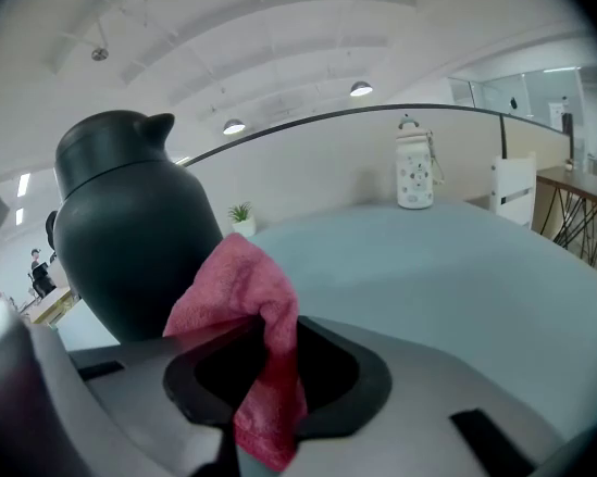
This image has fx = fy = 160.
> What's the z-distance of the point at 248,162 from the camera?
The point at 248,162 sits about 38.9 centimetres away.
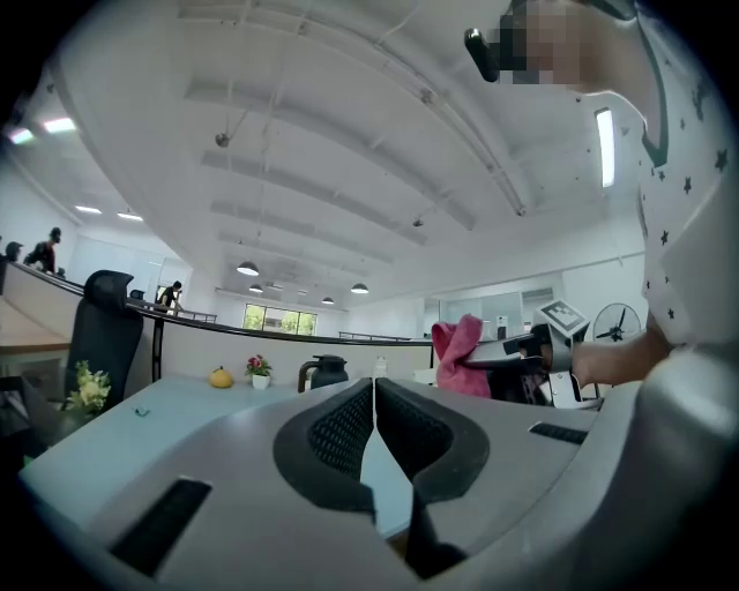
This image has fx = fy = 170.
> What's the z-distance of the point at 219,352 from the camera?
The point at 219,352 sits about 64.4 centimetres away.
